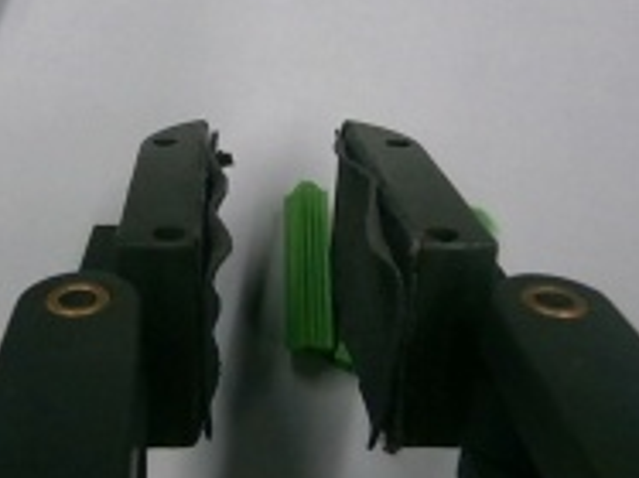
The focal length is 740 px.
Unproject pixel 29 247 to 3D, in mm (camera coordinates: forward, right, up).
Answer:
(106, -43, -1)

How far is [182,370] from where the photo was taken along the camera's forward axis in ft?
0.244

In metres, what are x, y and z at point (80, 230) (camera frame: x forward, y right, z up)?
(0.109, -0.036, 0.001)

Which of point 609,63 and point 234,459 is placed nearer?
point 234,459

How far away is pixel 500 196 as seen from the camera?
0.122m

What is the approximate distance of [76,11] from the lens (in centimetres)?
12.2

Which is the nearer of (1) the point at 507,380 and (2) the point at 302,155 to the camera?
(1) the point at 507,380

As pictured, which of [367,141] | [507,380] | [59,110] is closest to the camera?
[507,380]

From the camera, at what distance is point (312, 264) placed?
0.108 meters

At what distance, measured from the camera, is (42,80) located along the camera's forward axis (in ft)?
0.383

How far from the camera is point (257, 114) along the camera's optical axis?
121 mm

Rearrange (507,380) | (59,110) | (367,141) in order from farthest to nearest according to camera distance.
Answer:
(59,110), (367,141), (507,380)

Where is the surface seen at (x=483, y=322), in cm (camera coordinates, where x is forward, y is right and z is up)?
(7.4, 1.5, -0.8)

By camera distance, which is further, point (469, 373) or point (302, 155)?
point (302, 155)

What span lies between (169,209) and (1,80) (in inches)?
2.28

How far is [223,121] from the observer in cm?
11.9

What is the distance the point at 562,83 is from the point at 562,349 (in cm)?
7.8

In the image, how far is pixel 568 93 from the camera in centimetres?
13.1

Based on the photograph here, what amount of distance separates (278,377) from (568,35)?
80 mm

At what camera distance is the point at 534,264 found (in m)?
0.118

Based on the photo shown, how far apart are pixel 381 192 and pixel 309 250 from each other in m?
0.028

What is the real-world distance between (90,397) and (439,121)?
3.31 inches
